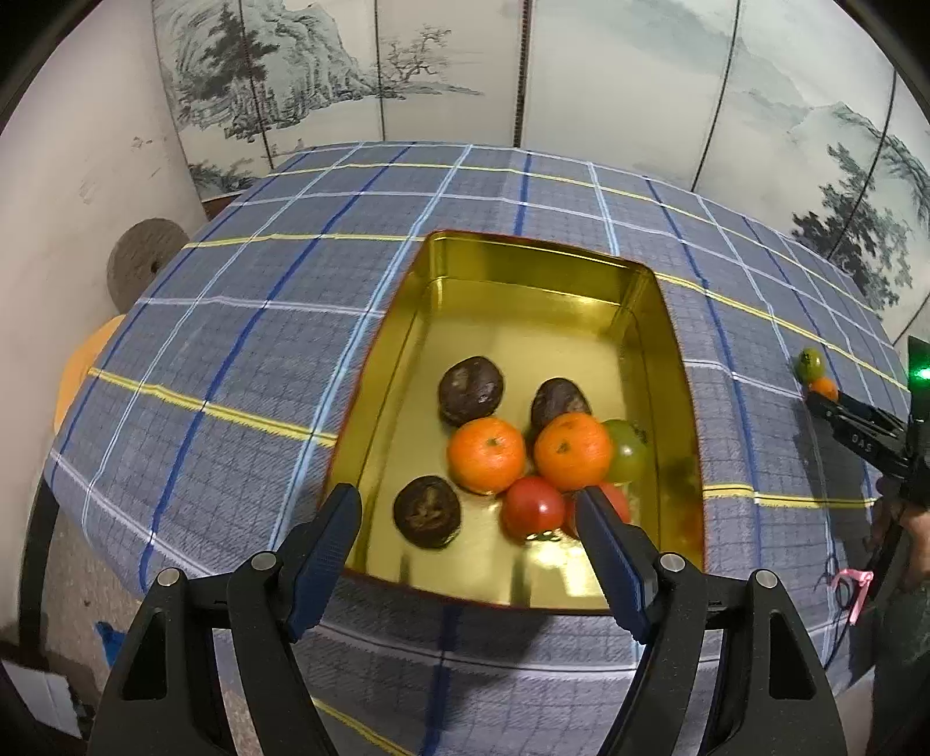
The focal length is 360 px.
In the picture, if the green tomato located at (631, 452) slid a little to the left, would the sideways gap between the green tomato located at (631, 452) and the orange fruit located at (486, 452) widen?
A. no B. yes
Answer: A
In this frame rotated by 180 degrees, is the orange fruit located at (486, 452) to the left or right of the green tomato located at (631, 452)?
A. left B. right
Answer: B
